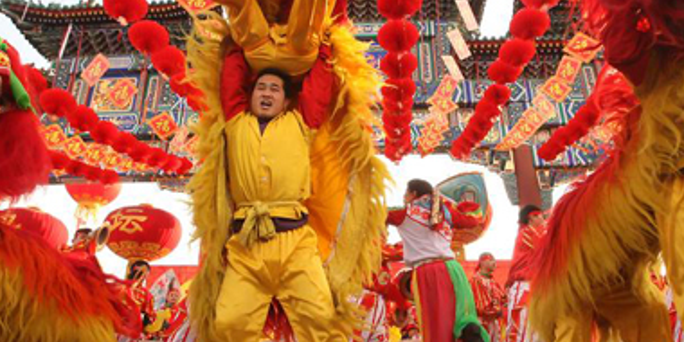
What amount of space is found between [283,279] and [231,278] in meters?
0.19

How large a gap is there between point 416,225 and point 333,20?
1.63 metres

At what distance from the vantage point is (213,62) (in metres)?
2.51

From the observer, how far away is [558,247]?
98.7 inches

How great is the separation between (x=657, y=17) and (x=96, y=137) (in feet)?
18.2

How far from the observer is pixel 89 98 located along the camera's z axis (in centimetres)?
1322

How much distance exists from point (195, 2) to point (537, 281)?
368 centimetres

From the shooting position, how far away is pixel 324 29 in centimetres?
255

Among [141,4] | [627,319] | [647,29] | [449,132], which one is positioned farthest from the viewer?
[449,132]

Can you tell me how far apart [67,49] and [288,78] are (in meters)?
13.5

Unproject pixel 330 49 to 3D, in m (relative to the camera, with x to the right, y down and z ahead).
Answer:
(-0.05, -0.53, 2.54)

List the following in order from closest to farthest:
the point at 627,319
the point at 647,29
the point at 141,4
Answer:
the point at 647,29 → the point at 627,319 → the point at 141,4

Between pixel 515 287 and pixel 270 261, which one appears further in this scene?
pixel 515 287

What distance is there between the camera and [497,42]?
1243cm

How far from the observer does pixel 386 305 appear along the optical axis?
5172 mm

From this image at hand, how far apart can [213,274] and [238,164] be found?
428 millimetres

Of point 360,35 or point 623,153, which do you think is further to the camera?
point 360,35

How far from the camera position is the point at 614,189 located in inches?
88.0

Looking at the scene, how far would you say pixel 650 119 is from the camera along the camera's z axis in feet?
6.83

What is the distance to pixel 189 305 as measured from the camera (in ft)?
7.65

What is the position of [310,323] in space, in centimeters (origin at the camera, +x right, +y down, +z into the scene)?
(-11, 53, 209)

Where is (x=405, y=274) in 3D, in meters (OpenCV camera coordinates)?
(0.42, 0.67, 3.83)

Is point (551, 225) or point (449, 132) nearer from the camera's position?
point (551, 225)
